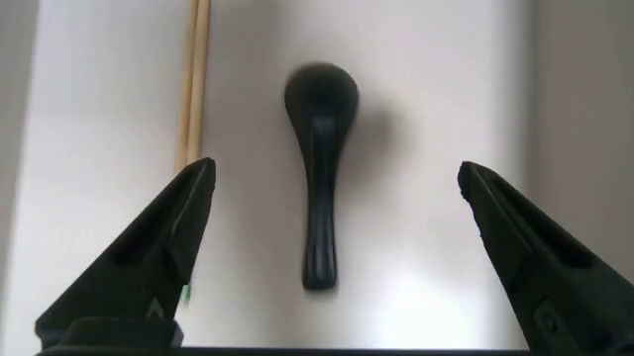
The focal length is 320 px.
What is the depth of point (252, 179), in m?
0.199
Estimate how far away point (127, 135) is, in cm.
19.7
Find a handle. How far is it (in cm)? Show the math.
Position in the image: (320, 256)
Edge pixels: (319, 117), (319, 288)
Apparent span = 288 - 117 = 171 px
Physical span ≈ 9.9 cm
Distance from the camera = focal length · physical span / apparent span = 320 · 9.9 / 171 = 18.5 cm
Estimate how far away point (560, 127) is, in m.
0.188
